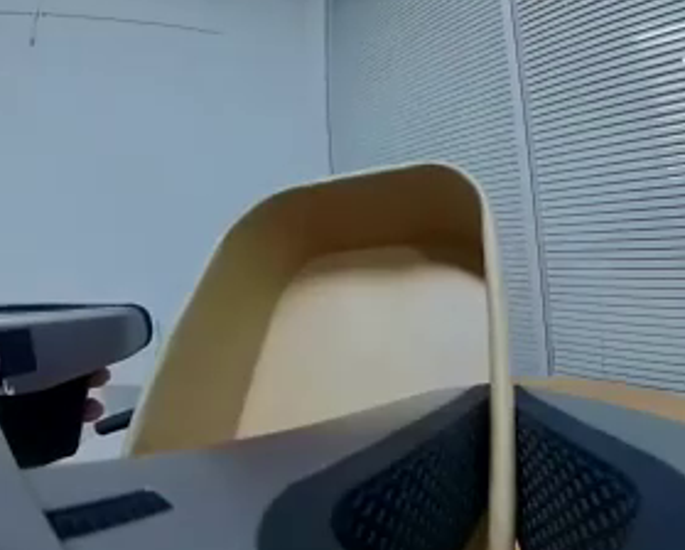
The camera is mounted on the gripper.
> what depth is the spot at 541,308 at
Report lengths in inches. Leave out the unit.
32
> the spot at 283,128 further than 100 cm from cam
yes
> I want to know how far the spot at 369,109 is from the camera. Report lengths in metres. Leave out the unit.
1.33
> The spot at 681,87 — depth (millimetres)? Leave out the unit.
418
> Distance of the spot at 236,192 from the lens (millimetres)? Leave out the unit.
1655
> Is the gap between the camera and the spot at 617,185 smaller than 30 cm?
no
